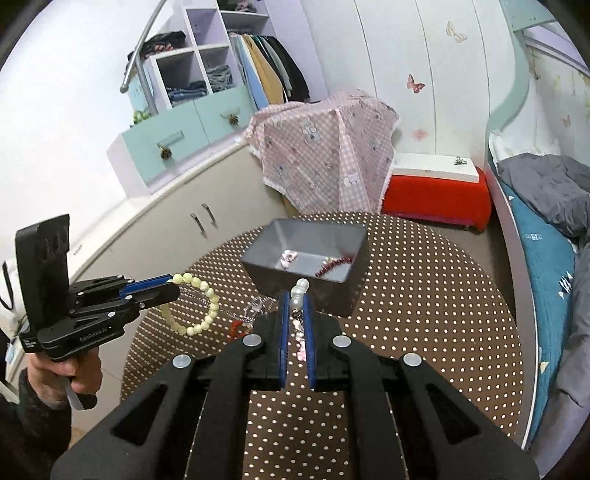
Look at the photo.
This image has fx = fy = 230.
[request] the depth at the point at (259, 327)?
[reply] 8.6 centimeters
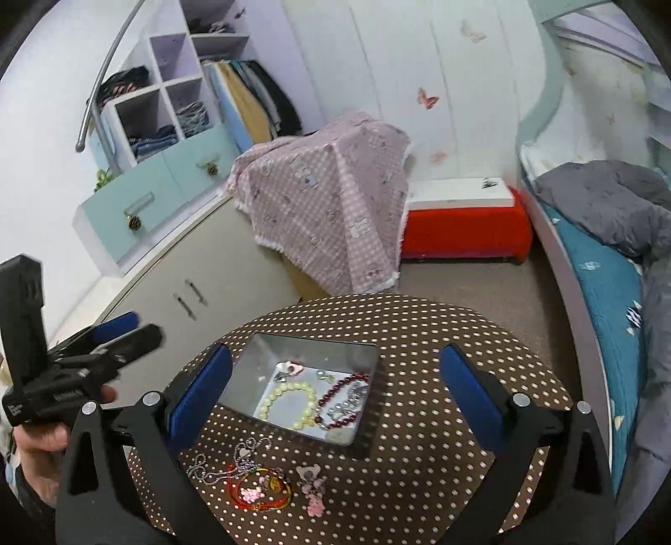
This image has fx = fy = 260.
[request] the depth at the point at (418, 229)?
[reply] 125.3 centimeters
